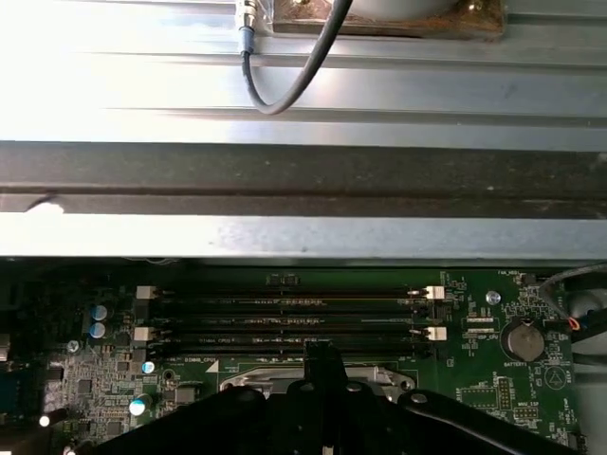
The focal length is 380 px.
the point at (211, 182) distance to camera: 60 mm
depth margin the point at (200, 383) over the point at (402, 396): 90 mm
3D distance between the point at (27, 378) and the point at (200, 383): 90 mm
